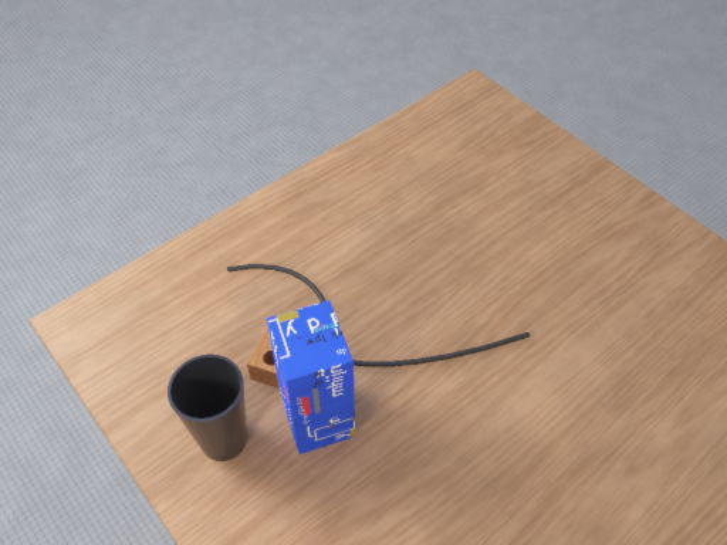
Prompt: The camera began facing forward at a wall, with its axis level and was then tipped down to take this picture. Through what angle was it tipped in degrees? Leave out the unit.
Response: 53

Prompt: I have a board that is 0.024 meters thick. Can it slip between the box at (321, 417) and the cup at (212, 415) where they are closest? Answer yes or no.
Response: yes

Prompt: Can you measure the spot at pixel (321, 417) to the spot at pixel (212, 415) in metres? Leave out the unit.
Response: 0.132

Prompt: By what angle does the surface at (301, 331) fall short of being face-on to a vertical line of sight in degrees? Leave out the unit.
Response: 0

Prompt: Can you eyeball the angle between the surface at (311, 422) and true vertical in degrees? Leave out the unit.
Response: 0

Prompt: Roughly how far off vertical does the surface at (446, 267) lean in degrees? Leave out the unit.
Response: 90

